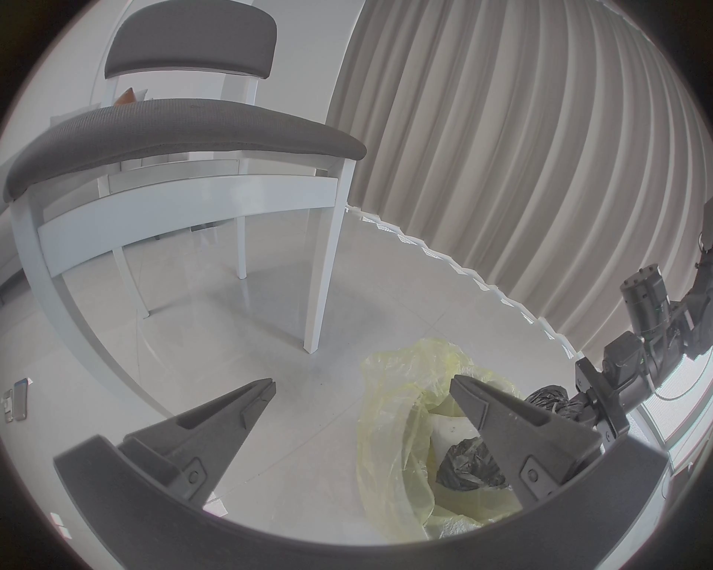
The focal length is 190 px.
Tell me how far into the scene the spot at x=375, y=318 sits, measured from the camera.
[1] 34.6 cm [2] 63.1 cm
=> [2]
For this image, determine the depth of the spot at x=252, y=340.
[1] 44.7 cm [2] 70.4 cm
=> [1]
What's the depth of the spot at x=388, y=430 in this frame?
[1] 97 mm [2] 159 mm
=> [2]
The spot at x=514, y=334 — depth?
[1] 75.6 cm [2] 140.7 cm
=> [1]
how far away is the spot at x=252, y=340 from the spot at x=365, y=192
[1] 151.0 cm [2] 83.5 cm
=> [1]
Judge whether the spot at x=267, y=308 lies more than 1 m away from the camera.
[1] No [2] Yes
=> [1]
